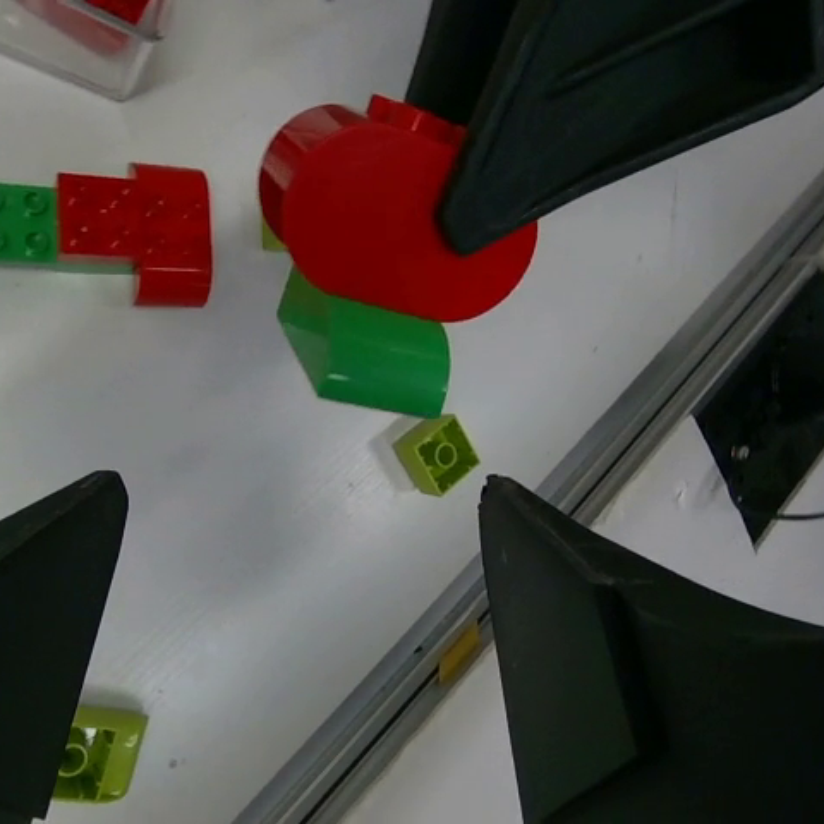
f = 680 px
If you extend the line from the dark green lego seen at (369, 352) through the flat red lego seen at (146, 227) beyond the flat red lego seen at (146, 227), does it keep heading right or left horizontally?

left

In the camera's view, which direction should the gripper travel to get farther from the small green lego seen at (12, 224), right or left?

right

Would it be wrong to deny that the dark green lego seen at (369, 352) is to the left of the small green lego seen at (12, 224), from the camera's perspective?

no

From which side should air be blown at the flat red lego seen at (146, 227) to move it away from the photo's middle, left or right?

right

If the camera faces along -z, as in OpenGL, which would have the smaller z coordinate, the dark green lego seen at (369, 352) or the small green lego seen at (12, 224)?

the small green lego

